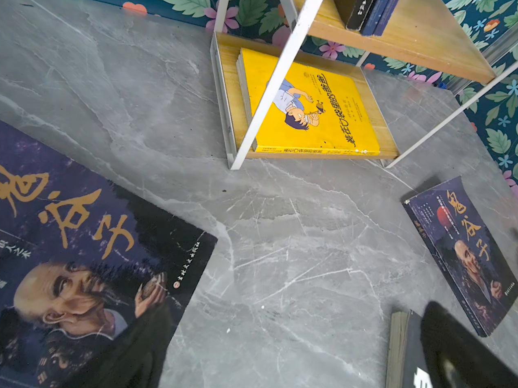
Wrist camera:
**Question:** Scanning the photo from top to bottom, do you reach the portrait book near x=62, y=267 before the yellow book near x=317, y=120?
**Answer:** no

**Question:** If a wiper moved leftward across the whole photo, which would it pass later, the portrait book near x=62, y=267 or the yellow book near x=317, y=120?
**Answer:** the portrait book

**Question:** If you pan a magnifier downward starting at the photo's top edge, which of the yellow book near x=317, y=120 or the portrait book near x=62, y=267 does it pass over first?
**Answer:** the yellow book

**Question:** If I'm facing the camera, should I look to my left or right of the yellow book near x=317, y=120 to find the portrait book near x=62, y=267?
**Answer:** right

